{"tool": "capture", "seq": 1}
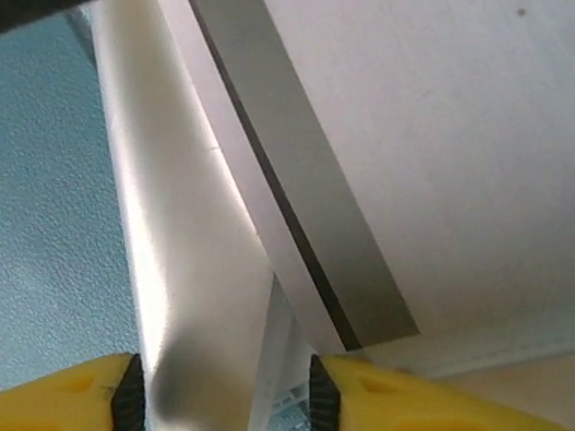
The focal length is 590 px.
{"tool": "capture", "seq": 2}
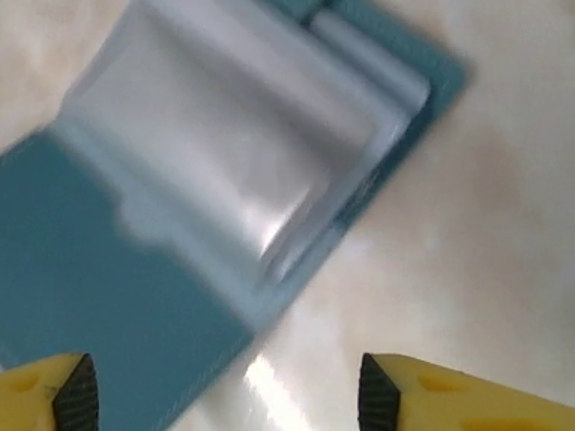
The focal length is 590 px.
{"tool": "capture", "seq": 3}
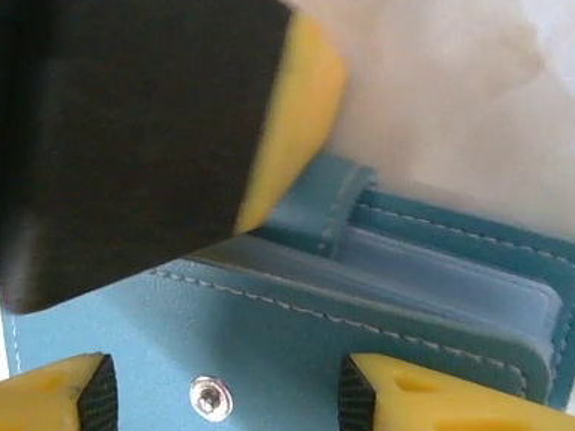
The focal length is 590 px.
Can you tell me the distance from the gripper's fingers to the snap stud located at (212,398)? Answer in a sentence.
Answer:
That's about 0.008 m.
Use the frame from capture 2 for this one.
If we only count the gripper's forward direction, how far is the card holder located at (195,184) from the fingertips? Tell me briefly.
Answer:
Around 0.104 m to go.
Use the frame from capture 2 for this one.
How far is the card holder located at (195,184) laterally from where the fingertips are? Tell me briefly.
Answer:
Just about 0.010 m left.
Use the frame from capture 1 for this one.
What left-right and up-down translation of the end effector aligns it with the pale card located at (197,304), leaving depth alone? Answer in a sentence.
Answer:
I'd say 0.005 m left and 0.010 m up.
